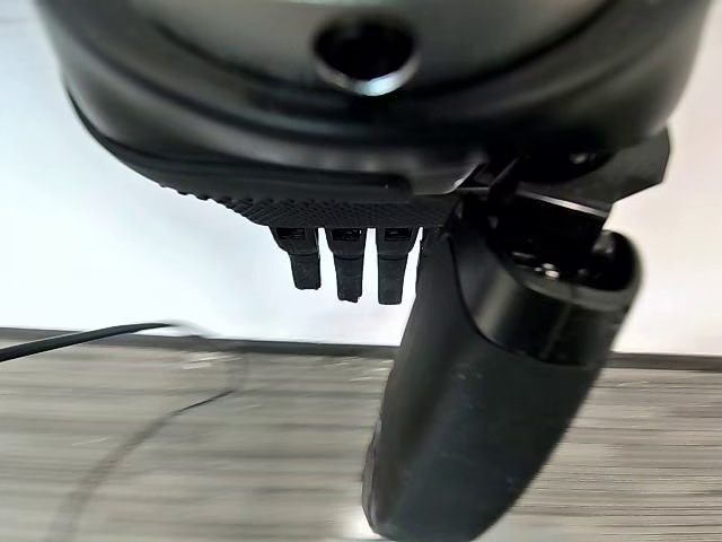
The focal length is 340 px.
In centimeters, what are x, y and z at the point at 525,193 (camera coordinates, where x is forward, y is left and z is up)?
(5.6, -2.4, 1.5)

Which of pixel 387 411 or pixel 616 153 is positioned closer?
pixel 616 153

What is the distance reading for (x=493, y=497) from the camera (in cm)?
7.5

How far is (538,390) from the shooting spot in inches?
2.42

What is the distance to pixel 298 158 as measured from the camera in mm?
58

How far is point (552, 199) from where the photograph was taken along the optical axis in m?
0.055

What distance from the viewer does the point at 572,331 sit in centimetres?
5.5

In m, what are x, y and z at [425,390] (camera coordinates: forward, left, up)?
(0.072, -0.010, -0.022)

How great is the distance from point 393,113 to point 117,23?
3.8cm

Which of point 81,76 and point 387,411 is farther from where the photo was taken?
point 387,411

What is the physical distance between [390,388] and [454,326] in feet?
0.092

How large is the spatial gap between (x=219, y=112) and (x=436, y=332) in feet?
0.175

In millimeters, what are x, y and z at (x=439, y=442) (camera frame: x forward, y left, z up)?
(73, -13, -34)

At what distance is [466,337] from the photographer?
0.207 feet

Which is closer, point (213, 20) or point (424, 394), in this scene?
point (213, 20)

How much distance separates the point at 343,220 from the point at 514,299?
46mm

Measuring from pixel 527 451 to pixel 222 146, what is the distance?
0.081 meters

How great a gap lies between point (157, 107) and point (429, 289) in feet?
0.183

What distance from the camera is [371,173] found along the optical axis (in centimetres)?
6.1

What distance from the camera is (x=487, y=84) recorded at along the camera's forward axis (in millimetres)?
50

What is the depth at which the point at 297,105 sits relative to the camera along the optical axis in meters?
0.051
